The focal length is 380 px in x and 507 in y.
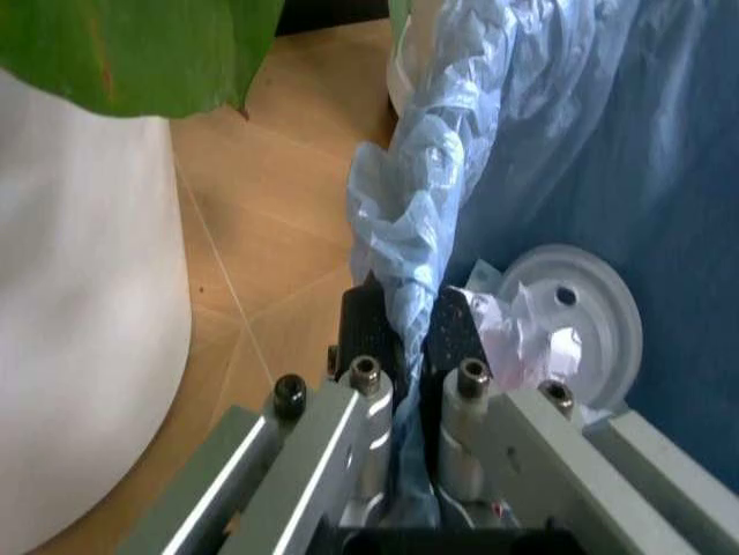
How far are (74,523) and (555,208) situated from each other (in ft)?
1.519

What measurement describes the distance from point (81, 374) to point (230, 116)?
18.68 inches

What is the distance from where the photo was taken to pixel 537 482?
0.069 meters

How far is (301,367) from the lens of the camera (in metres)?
0.487

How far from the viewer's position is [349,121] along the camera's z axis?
28.71 inches

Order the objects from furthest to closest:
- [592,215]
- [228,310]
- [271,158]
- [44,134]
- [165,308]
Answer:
[271,158] > [228,310] > [165,308] > [592,215] > [44,134]

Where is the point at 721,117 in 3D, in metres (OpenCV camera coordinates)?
(0.153, -0.052, 0.161)

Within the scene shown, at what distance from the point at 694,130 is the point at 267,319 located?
44.8cm

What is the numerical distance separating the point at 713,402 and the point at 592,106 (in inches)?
5.34

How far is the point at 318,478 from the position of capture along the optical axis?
67 millimetres

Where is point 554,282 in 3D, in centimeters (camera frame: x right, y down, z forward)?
(11.0, 0.1, 21.9)

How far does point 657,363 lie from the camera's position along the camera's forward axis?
0.698 ft

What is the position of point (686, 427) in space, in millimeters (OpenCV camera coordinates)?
(180, 62, 209)

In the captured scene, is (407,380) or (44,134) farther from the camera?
(44,134)

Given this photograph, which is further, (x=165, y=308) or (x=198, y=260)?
(x=198, y=260)

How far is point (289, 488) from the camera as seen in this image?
0.215 feet

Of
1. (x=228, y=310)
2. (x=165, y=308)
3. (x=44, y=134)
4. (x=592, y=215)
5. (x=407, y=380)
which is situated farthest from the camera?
(x=228, y=310)

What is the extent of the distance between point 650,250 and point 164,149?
1.075 ft

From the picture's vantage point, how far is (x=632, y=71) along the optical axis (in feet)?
0.545

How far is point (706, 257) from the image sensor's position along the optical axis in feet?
0.603

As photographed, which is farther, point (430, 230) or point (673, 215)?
point (673, 215)

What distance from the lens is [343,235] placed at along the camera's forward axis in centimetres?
59.8

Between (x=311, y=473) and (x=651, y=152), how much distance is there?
0.657 feet
